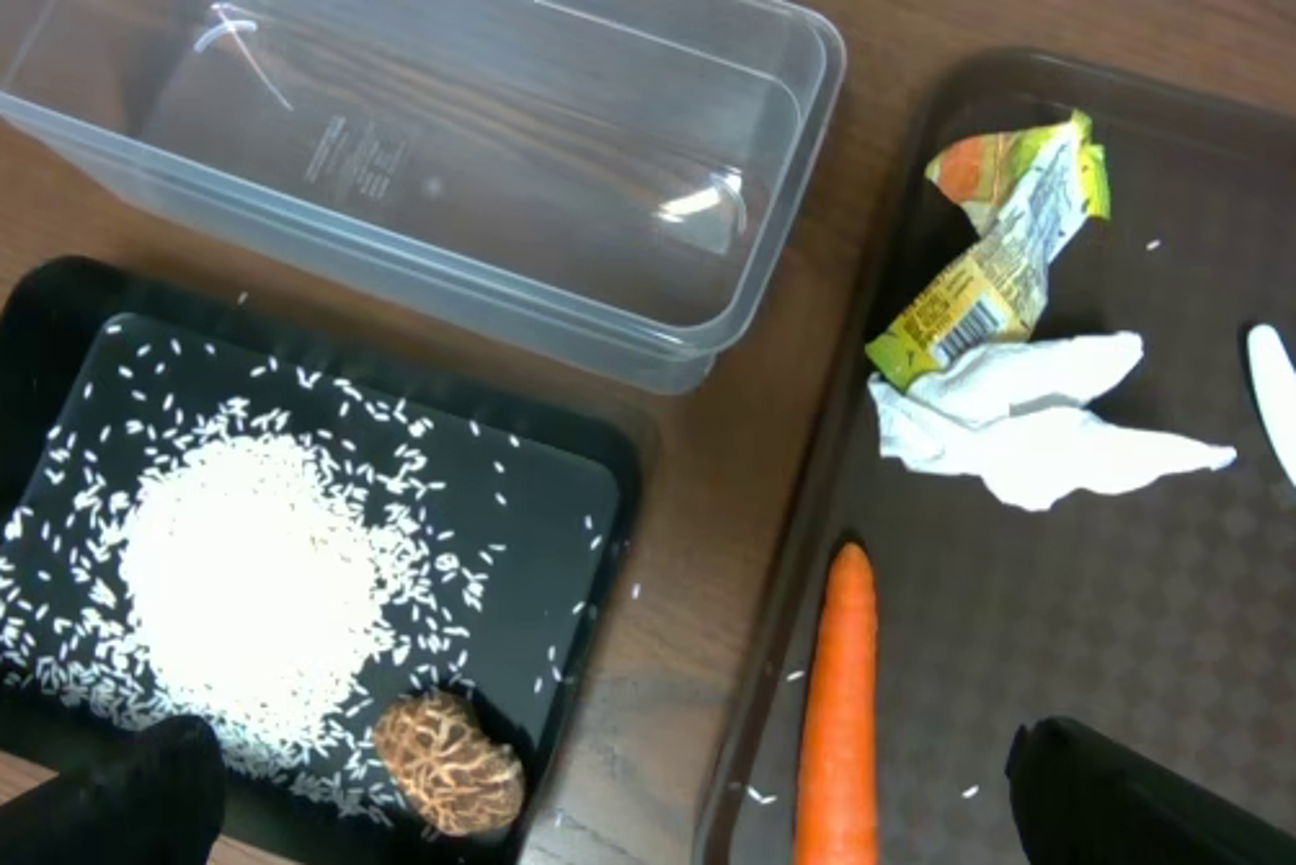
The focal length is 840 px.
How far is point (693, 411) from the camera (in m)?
0.362
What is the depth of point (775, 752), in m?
0.330
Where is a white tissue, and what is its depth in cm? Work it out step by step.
Location: (987, 422)
Edge pixels: (1035, 344), (1067, 493)
Apparent size = sqrt((1067 - 1035)**2 + (493 - 344)**2) = 152 px
True size ~ 5.9 cm
Depth = focal length * true size / apparent size = 840 * 5.9 / 152 = 32.6 cm
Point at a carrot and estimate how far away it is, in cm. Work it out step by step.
Location: (837, 843)
Edge pixels: (804, 735), (873, 735)
Apparent size = 873 - 804 = 69 px
True size ~ 2.6 cm
Depth = focal length * true size / apparent size = 840 * 2.6 / 69 = 31.7 cm
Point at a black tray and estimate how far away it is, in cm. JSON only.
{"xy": [1170, 610], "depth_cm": 33.6}
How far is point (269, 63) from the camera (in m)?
0.402
